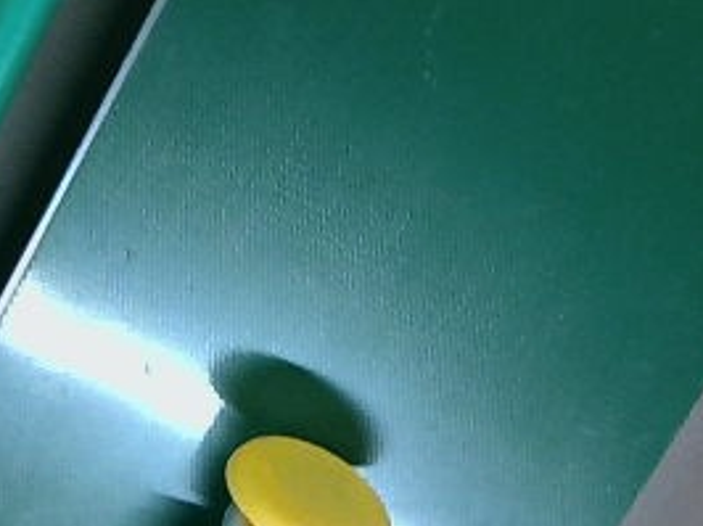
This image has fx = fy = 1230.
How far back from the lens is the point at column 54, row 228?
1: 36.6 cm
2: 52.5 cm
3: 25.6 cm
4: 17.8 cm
3

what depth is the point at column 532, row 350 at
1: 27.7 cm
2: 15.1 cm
1

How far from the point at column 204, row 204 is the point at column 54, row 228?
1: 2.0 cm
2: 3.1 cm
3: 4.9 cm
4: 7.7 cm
2

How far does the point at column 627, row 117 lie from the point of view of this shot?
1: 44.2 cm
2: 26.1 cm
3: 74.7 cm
2

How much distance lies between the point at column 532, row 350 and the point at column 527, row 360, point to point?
0.3 cm.

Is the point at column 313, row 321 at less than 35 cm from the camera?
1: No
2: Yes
2

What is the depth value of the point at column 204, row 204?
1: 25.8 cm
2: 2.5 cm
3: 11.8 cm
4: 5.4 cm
1

